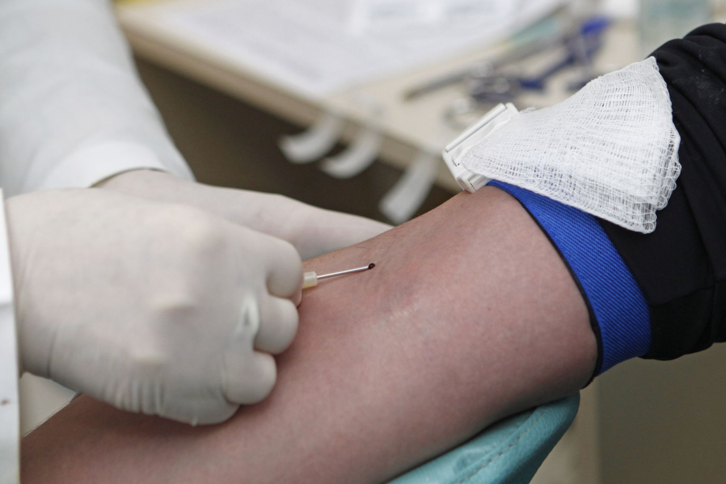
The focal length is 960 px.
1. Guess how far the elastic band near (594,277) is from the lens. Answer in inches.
~14.3 in
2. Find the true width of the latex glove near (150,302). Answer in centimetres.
~10.5 cm
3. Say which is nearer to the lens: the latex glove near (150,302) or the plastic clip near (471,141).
The latex glove
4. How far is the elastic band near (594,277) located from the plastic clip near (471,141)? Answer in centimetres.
~8.7 cm
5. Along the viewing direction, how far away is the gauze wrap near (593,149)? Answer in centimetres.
~37.2 cm
